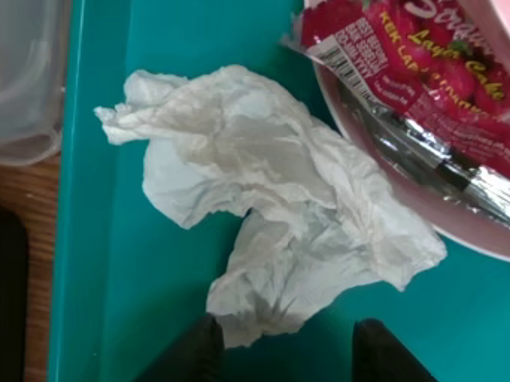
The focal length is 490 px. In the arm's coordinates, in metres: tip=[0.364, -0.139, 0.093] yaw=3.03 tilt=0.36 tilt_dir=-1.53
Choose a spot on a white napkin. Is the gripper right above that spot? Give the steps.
White napkin: pixel (243, 154)
Going straight down, the gripper lands at: (299, 241)
Error right in the picture ≈ -0.020 m
Error up in the picture ≈ 0.032 m
Picture right, in the arm's axes = (cos(yaw), sin(yaw)) = (cos(3.03), sin(3.03)) = (-0.994, 0.111)
Picture up, in the arm's axes = (-sin(yaw), cos(yaw)) = (-0.111, -0.994)
Move = error right * picture right + error up * picture up = -0.020 * (-0.994, 0.111) + 0.032 * (-0.111, -0.994) = (0.016, -0.034) m
New position = tip + move = (0.364, -0.139) + (0.016, -0.034) = (0.380, -0.173) m
Distance to move = sqrt(0.016^2 + (-0.034)^2) = 0.038 m
Lined up (within 0.02 m)? 0.038 >= 0.02, so no
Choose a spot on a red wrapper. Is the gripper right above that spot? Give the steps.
Red wrapper: pixel (392, 33)
Going straight down, the gripper lands at: (299, 241)
Error right in the picture ≈ 0.030 m
Error up in the picture ≈ 0.073 m
Picture right, in the arm's axes = (cos(yaw), sin(yaw)) = (cos(3.03), sin(3.03)) = (-0.994, 0.111)
Picture up, in the arm's axes = (-sin(yaw), cos(yaw)) = (-0.111, -0.994)
Move = error right * picture right + error up * picture up = 0.030 * (-0.994, 0.111) + 0.073 * (-0.111, -0.994) = (-0.038, -0.069) m
New position = tip + move = (0.364, -0.139) + (-0.038, -0.069) = (0.326, -0.208) m
Distance to move = sqrt((-0.038)^2 + (-0.069)^2) = 0.079 m
Lined up (within 0.02 m)? 0.079 >= 0.02, so no
